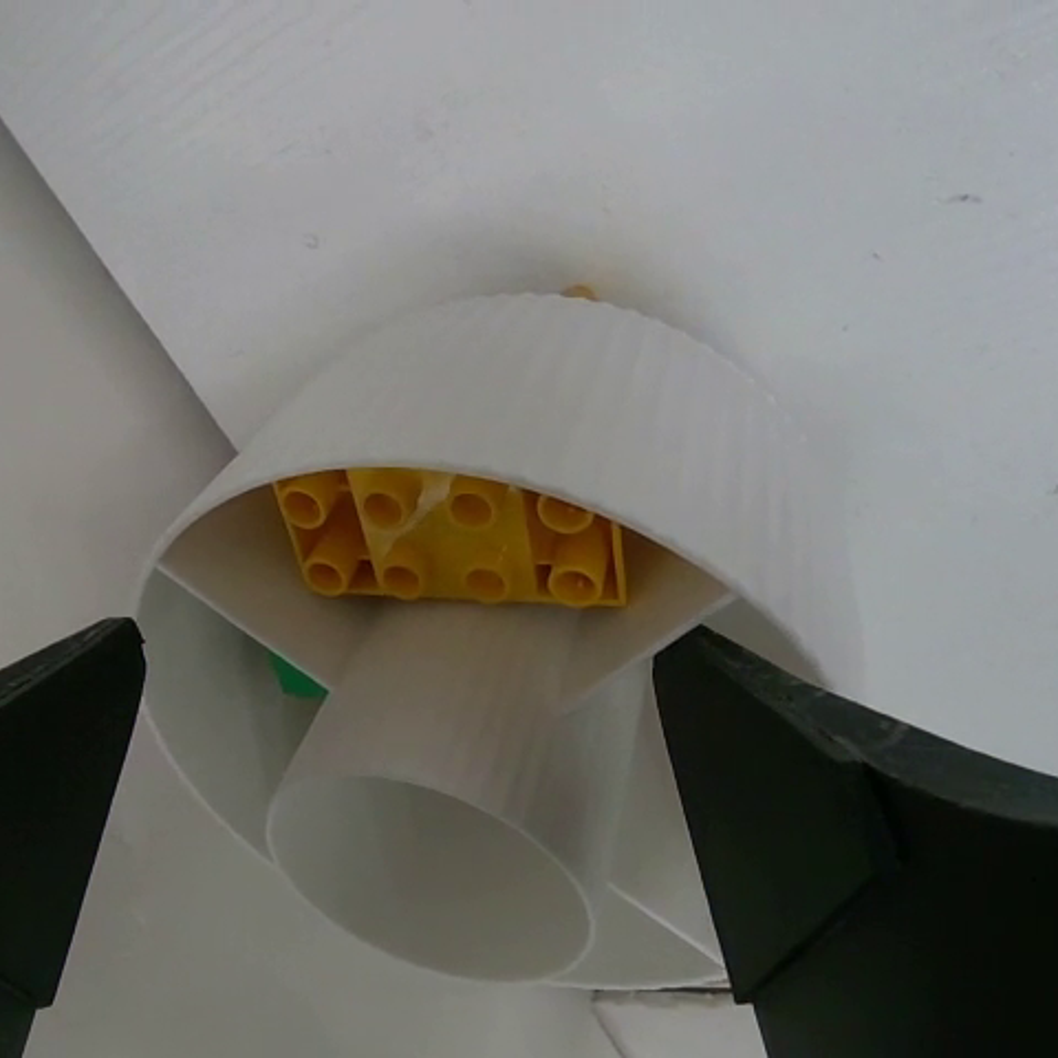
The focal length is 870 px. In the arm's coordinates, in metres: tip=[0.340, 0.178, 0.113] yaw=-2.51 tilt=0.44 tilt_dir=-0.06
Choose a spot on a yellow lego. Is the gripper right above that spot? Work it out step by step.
Yellow lego: at (386, 530)
Spot straight below the gripper: (411, 599)
Gap right in the picture ≈ -0.002 m
Gap up in the picture ≈ 0.018 m
Picture right, in the arm's axes = (cos(yaw), sin(yaw)) = (cos(-2.51), sin(-2.51)) = (-0.807, -0.590)
Picture up, in the arm's axes = (-sin(yaw), cos(yaw)) = (0.590, -0.807)
Move = gap right * picture right + gap up * picture up = -0.002 * (-0.807, -0.590) + 0.018 * (0.590, -0.807) = (0.012, -0.013) m
Goal = tip + move = (0.340, 0.178) + (0.012, -0.013) = (0.352, 0.165) m
Length of the move = sqrt(0.012^2 + (-0.013)^2) = 0.018 m
Lined up (within 0.02 m)? 0.018 < 0.02, so yes
